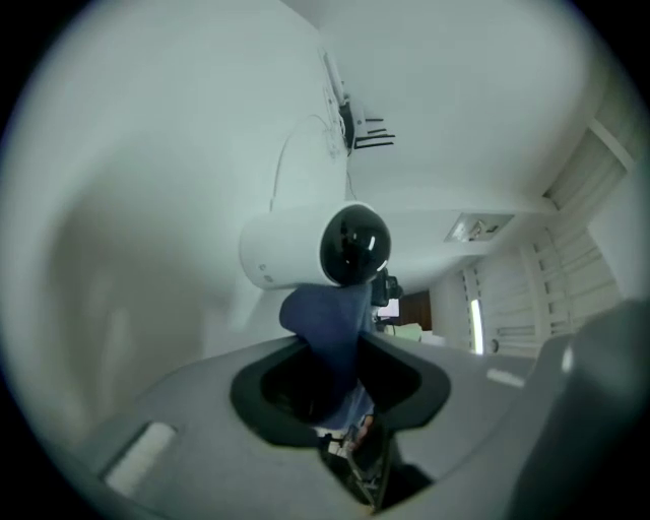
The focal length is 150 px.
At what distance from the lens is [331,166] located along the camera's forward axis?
1.225ft

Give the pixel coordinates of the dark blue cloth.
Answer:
(330,315)

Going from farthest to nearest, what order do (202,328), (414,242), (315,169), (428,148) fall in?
(414,242) → (428,148) → (315,169) → (202,328)

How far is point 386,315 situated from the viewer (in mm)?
2213

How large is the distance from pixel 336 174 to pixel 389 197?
824mm

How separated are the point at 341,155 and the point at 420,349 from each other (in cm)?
64.2

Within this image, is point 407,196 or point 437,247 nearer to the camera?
point 407,196

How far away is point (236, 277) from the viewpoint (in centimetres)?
10.0

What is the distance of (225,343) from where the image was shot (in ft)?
0.27

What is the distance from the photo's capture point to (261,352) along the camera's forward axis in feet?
0.24

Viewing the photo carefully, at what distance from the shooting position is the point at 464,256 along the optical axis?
2.01 meters

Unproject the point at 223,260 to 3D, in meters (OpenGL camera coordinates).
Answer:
(-0.072, -0.002, -0.091)

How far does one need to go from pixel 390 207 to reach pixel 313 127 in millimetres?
958

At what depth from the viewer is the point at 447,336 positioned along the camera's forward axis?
270.7 centimetres

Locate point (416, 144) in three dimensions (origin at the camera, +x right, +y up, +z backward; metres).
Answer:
(0.537, 0.713, -0.755)

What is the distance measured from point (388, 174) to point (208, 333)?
1.22 meters

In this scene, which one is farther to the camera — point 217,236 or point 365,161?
point 365,161

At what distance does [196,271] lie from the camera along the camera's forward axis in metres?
0.07
